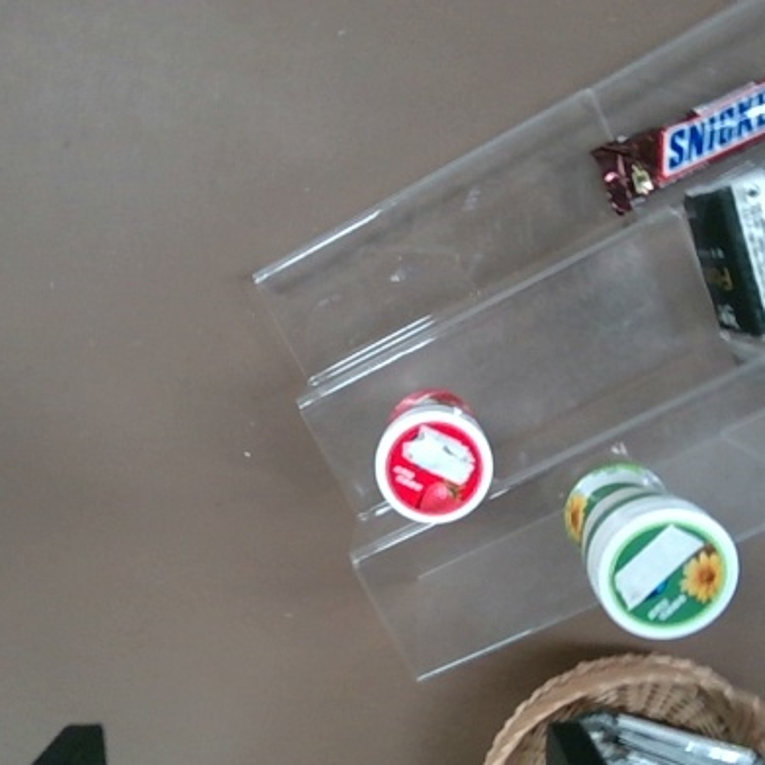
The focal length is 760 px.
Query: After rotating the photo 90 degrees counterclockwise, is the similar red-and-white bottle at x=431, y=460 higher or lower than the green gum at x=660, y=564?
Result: lower
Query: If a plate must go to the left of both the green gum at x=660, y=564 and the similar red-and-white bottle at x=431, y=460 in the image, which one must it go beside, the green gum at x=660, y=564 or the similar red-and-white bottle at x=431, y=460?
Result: the similar red-and-white bottle
